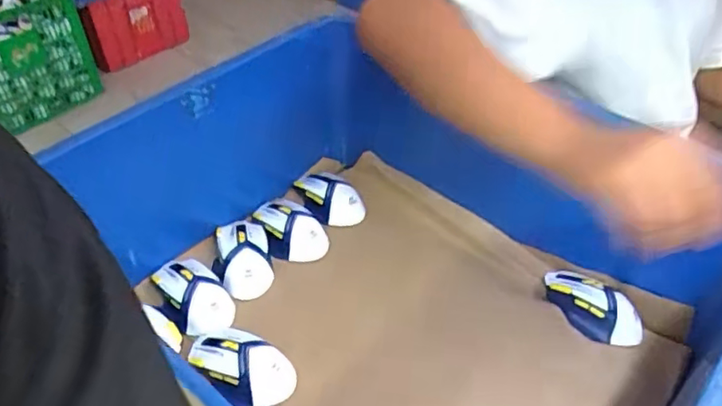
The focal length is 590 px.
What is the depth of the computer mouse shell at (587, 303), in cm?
69.5
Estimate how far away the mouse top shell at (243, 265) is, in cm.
75.9
